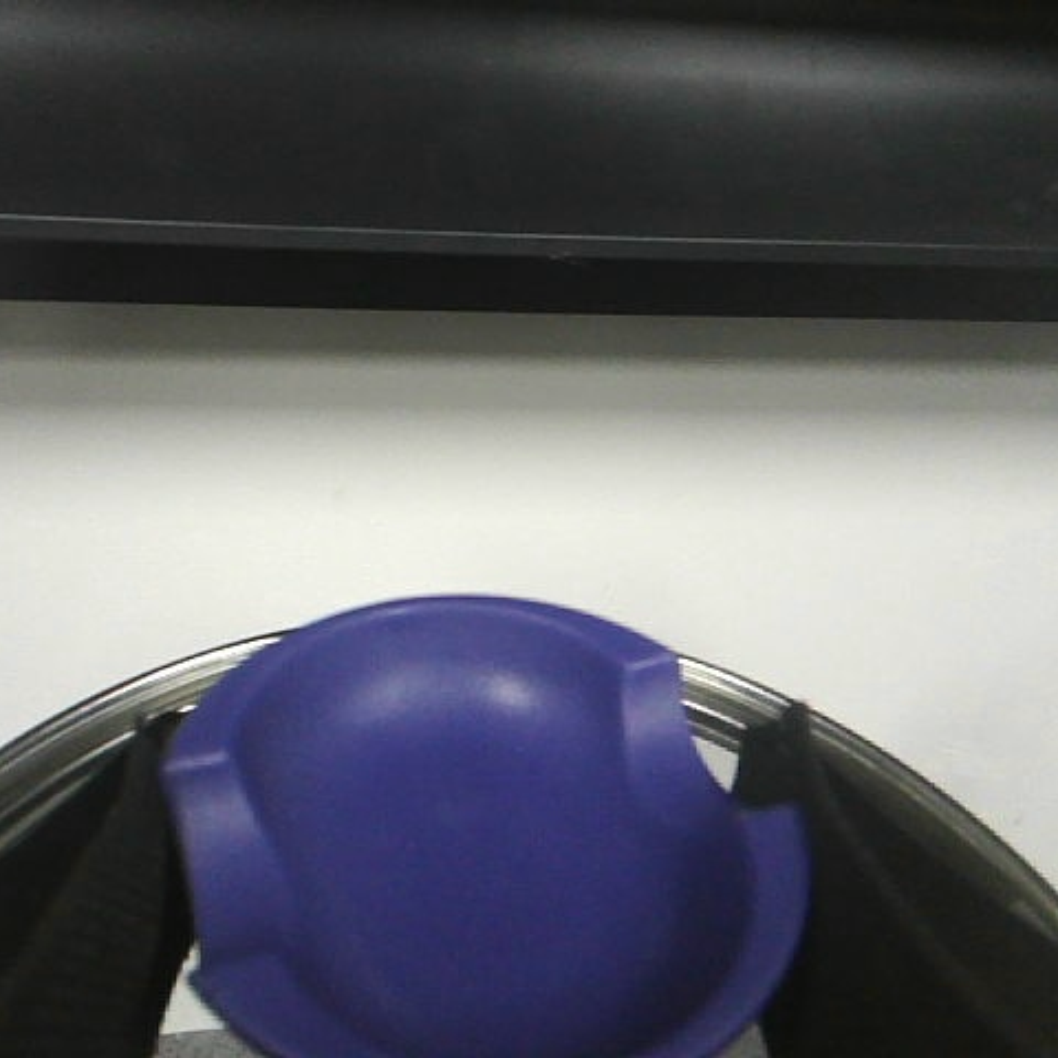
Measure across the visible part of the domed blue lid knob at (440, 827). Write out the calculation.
Real span ≈ 5.5 cm
Opposite edges: (177, 827), (799, 827)
Span in the image = 799 - 177 = 622 px
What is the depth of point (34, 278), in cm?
29.0
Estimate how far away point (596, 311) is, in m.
0.320
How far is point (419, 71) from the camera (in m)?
0.323
